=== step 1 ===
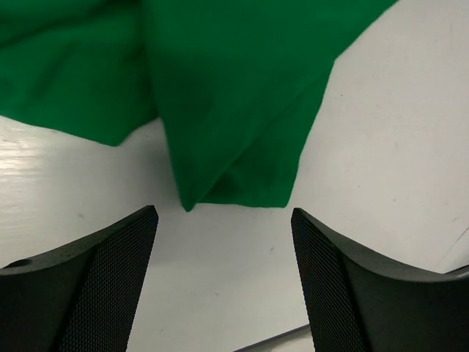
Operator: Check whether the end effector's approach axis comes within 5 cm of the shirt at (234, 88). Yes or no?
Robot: yes
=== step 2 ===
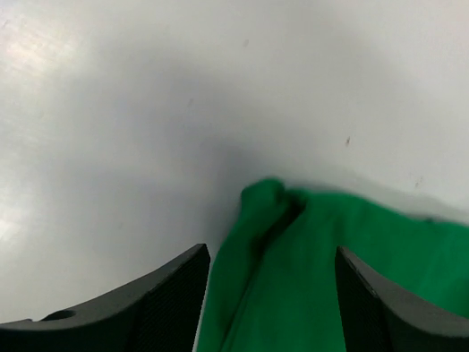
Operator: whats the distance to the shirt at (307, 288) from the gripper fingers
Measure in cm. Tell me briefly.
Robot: The separation between the fingertips and the shirt at (307, 288) measures 10.6 cm.
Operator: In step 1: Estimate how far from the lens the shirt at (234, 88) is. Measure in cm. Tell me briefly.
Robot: Seen from the camera, the shirt at (234, 88) lies at a depth of 17.5 cm.
